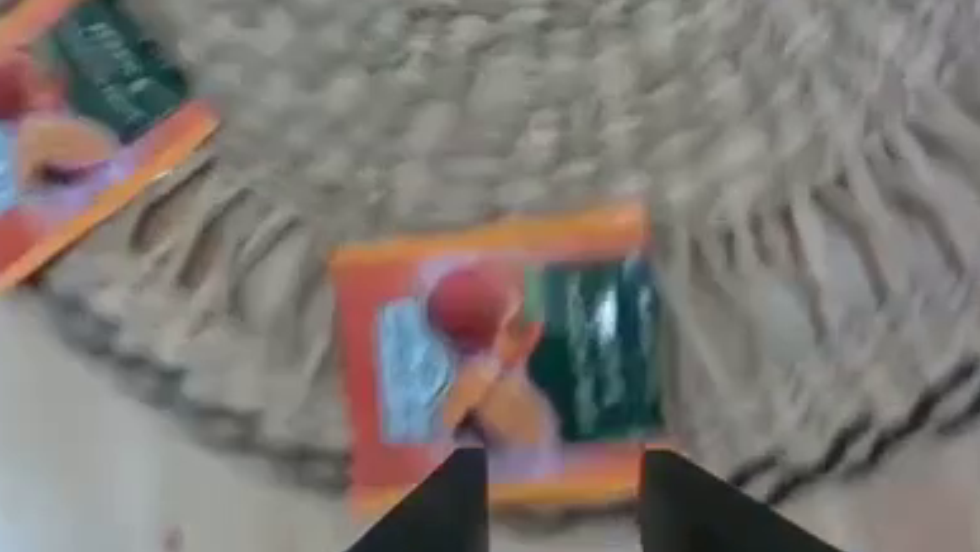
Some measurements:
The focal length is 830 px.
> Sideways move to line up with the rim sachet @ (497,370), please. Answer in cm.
0.8 to the left
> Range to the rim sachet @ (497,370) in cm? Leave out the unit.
18.7
